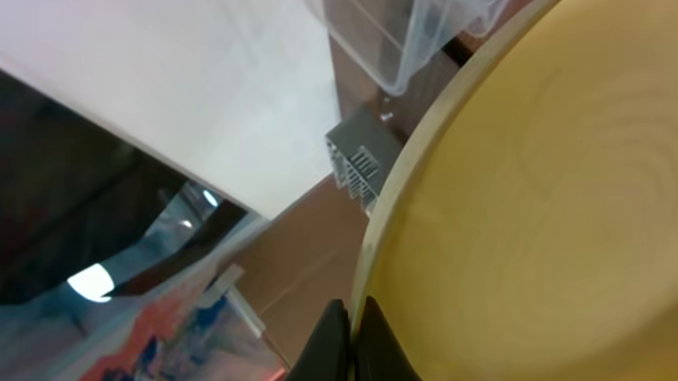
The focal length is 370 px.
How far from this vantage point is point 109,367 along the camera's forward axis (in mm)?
1264

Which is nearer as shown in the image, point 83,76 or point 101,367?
point 83,76

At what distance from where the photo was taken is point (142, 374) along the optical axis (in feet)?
4.104

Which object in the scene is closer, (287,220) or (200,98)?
(200,98)

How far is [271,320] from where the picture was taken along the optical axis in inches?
49.56

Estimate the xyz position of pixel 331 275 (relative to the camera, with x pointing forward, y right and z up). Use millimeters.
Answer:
(1268, -25, -293)

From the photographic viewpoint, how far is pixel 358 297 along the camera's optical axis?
0.283 feet

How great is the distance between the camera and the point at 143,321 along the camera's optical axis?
1283 millimetres

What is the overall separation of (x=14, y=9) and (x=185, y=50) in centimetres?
17.4

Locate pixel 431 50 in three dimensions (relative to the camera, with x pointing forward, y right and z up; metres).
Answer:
(0.274, 0.069, 0.105)

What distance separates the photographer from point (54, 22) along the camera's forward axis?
348 millimetres

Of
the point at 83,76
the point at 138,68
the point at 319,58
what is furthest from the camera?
the point at 319,58

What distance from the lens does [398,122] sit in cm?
63.9

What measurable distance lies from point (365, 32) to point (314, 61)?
0.393m

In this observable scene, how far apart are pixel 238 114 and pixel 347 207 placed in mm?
698

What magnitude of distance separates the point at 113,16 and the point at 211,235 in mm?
1030

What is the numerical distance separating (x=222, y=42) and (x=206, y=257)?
97.1 centimetres

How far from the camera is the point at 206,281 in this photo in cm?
129.5

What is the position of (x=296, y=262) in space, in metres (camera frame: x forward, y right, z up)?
(1.287, -0.148, -0.249)

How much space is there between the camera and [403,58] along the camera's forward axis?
24.7cm

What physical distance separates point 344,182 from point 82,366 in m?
1.109

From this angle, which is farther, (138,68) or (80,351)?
(80,351)

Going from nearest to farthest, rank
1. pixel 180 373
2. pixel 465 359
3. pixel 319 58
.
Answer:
pixel 465 359
pixel 319 58
pixel 180 373
